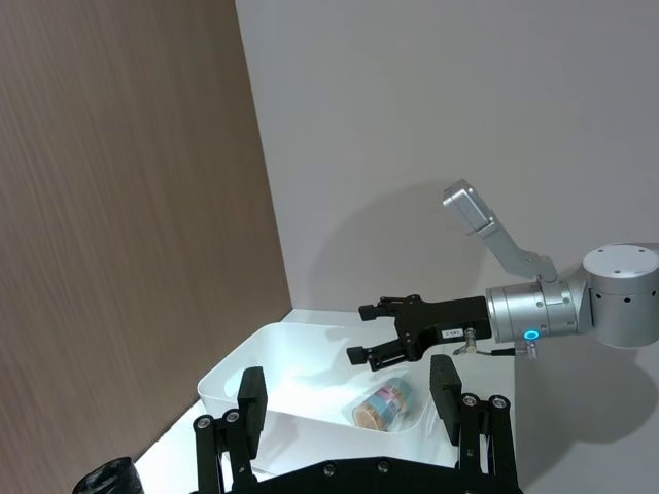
I need to know which of the spot at (217,230) and the spot at (140,373) is farther from the camera.
[a] the spot at (140,373)
[b] the spot at (217,230)
-> [b] the spot at (217,230)
Going by depth from the camera, is the spot at (588,439) the nearer one relative to the spot at (194,241)?
[a] Yes
[b] No
-> [b] No
At what distance from the camera does the spot at (37,102) appear?
[a] 30.8 cm
[b] 103.1 cm
[c] 68.9 cm
[d] 46.0 cm
-> [d] 46.0 cm
distance from camera to the spot at (252,308)?
[a] 58.3 cm
[b] 83.7 cm
[c] 40.6 cm
[d] 120.1 cm
-> [b] 83.7 cm
Next, the distance between the spot at (217,230) and the spot at (252,308).
[a] 39.8 cm
[b] 19.2 cm
-> [b] 19.2 cm
How far does the spot at (564,362) lie from the point of view of this shot?
[a] 118.9 cm
[b] 77.1 cm
[c] 282.8 cm
[d] 183.4 cm
-> [b] 77.1 cm
